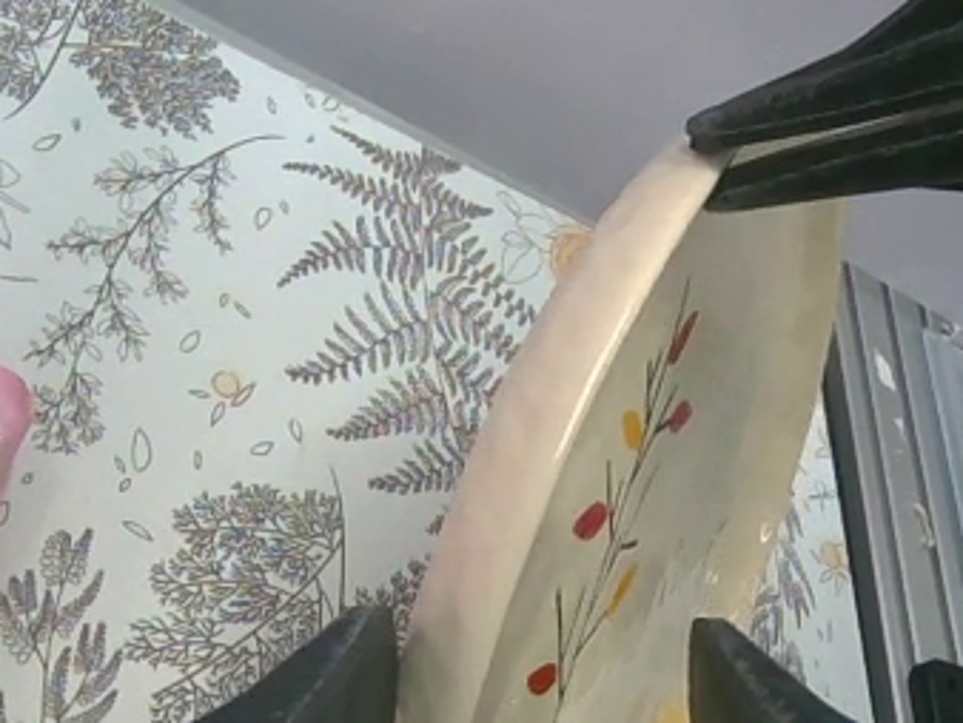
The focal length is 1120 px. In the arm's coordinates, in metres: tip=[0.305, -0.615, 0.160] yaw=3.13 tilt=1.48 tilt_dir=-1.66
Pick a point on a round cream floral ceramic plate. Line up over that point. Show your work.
Round cream floral ceramic plate: at (619, 505)
Going straight down, the gripper lands at: (511, 654)
Gap right in the image ≈ 0.028 m
Gap up in the image ≈ 0.039 m
Image right, in the arm's axes = (cos(yaw), sin(yaw)) = (cos(3.13), sin(3.13)) = (-1.000, 0.012)
Image up, in the arm's axes = (-sin(yaw), cos(yaw)) = (-0.012, -1.000)
Move = gap right × image right + gap up × image up = 0.028 × (-1.000, 0.012) + 0.039 × (-0.012, -1.000) = (-0.028, -0.039) m
Target = tip + move = (0.305, -0.615) + (-0.028, -0.039) = (0.277, -0.654) m
Distance to move = √((-0.028)² + (-0.039)²) = 0.048 m
Already lined up (within 0.02 m)? 0.048 ≥ 0.02, so no
